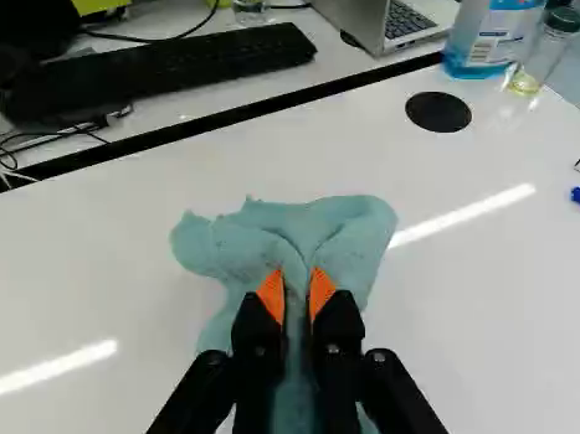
The distance from the camera to the surface at 41,280 comes out to 295 millimetres.
Behind the green towel near 231,248, at a greater camera distance, sits the keyboard near 175,70, by 259 millimetres.
The segment joining the round black cap near 439,113 and the green towel near 231,248 has a length of 381 millimetres.
The round black cap near 439,113 appears at a camera distance of 421 millimetres.
From the lens, the surface at 497,45 is about 417 millimetres away.
Relative to the camera, the small jar near 548,46 sits at a depth of 386 millimetres.
